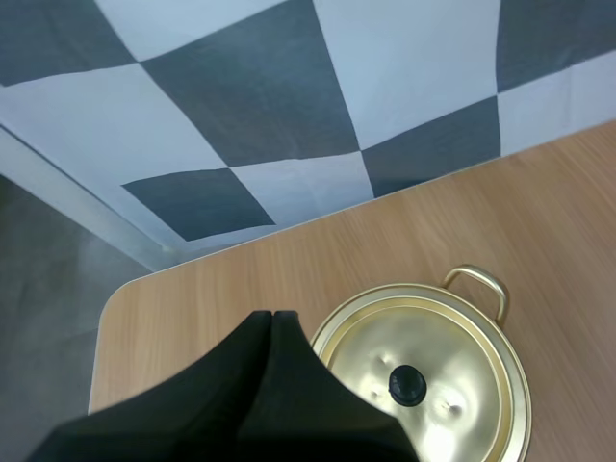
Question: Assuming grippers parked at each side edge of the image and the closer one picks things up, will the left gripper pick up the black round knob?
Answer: No.

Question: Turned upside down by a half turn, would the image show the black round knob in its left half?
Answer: Yes.

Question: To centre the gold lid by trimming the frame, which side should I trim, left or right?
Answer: Left.

